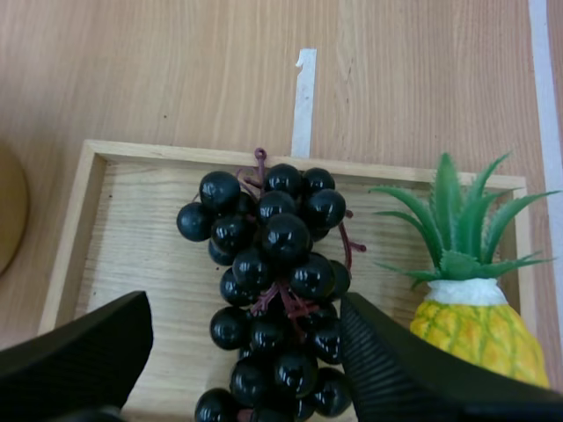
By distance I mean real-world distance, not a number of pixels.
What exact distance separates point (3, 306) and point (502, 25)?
38.2 centimetres

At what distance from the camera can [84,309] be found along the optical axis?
199 millimetres

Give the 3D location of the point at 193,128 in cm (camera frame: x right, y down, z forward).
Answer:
(-6.2, -5.8, 23.2)

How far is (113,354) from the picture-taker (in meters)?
0.093

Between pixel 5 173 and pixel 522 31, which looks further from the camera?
pixel 522 31

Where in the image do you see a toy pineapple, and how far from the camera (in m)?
[470, 329], 0.141 m

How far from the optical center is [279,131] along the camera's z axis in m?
0.230

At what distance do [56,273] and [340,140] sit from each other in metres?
0.187

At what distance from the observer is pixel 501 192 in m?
0.197

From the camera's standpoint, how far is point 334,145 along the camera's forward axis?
22.6 cm

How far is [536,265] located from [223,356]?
0.195 metres

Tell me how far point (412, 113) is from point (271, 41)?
0.367 ft

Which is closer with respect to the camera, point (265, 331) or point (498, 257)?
point (265, 331)

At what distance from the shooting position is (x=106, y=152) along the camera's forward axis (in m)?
0.203

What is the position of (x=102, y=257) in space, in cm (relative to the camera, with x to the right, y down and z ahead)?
(-11.0, 2.6, 20.5)

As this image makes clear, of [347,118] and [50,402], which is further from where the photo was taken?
[347,118]

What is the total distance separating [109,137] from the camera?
0.761ft

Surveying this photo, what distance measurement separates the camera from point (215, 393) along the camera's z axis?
168mm
